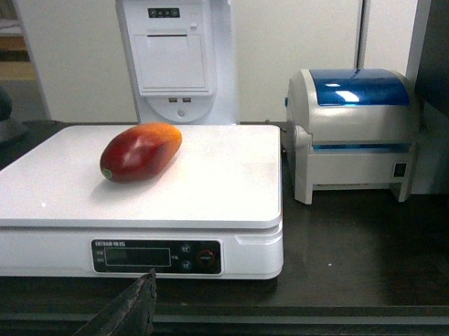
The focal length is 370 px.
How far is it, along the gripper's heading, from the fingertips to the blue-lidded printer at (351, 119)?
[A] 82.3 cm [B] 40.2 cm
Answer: B
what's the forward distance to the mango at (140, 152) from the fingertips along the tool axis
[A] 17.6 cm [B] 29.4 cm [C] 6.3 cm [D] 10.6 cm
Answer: B
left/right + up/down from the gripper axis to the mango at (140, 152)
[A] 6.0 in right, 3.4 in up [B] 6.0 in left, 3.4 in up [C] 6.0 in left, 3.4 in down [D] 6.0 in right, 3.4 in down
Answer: C
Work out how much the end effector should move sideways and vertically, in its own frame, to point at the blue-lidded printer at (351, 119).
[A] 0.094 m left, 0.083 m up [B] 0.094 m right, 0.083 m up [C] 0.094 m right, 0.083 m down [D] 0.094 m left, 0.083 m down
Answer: C
